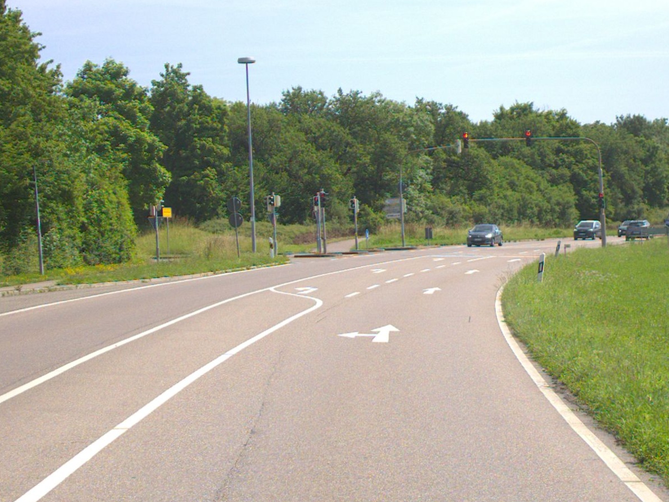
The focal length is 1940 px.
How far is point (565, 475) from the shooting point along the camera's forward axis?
12.1 metres

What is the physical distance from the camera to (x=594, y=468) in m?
12.6

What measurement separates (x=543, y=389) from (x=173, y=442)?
5783 millimetres

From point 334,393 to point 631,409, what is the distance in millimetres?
4033

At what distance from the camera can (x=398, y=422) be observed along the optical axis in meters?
15.5

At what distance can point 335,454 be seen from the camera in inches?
521

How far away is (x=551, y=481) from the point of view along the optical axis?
11864 mm

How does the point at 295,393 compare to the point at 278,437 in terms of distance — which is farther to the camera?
the point at 295,393

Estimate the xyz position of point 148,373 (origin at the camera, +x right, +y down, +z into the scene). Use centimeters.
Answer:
(-200, 131, 2090)

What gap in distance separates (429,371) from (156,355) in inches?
165

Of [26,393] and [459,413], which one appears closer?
[459,413]

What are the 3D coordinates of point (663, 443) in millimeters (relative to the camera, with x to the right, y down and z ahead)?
(2198, 1277, 12887)

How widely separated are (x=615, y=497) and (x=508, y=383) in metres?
8.36

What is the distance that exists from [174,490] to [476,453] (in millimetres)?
2721

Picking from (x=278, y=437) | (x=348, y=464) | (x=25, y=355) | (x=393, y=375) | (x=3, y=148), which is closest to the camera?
(x=348, y=464)

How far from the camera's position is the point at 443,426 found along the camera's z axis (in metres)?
15.2

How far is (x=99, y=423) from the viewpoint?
15413mm

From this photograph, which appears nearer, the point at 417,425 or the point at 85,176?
the point at 417,425

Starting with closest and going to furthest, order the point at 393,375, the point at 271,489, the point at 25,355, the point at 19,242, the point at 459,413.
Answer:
the point at 271,489
the point at 459,413
the point at 393,375
the point at 25,355
the point at 19,242

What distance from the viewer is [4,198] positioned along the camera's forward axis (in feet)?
214

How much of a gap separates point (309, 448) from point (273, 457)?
51 cm

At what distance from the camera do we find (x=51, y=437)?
46.8 ft

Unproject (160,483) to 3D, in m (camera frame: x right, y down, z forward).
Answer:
(-1.06, 1.40, 11.75)
